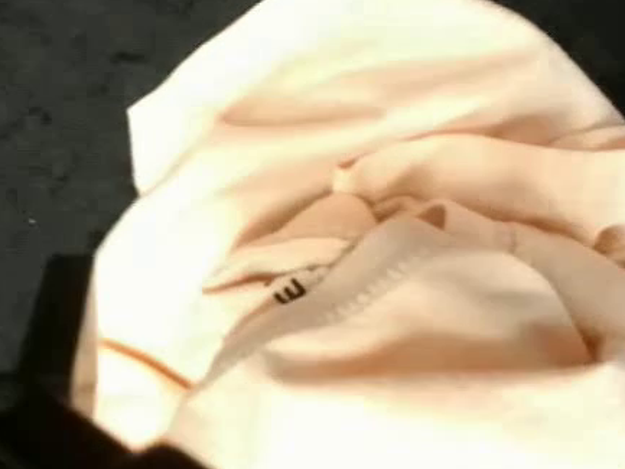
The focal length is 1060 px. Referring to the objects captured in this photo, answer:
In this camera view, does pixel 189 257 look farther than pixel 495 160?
Yes

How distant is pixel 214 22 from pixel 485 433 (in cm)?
12.9

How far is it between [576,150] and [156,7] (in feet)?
0.371

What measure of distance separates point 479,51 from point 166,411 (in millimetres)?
135

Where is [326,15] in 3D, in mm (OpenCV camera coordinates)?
(4, -57, 275)

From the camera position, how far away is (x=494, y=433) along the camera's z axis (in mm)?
219

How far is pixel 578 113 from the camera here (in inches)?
10.67

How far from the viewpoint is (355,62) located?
0.900ft

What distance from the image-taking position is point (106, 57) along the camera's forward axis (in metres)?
0.284

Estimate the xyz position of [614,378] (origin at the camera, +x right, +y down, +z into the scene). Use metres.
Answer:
(0.059, 0.028, 0.221)

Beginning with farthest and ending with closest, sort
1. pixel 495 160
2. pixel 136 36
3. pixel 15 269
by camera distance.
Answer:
pixel 15 269 > pixel 136 36 > pixel 495 160

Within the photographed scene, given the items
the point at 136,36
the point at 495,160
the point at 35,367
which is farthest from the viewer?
the point at 136,36

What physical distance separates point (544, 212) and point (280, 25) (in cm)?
8.2

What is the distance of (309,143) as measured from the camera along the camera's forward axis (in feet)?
0.880

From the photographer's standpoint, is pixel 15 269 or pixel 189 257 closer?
pixel 189 257

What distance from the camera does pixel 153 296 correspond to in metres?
0.293

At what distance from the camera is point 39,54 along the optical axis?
28.4 cm

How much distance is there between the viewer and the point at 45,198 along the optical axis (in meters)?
0.303

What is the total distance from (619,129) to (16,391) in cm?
19.4

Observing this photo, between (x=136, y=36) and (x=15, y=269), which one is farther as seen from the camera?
(x=15, y=269)

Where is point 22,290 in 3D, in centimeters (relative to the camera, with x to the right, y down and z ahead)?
(-8.9, 1.7, 31.7)

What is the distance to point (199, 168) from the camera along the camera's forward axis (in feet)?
0.899

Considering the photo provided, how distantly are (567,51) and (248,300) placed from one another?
10.5cm
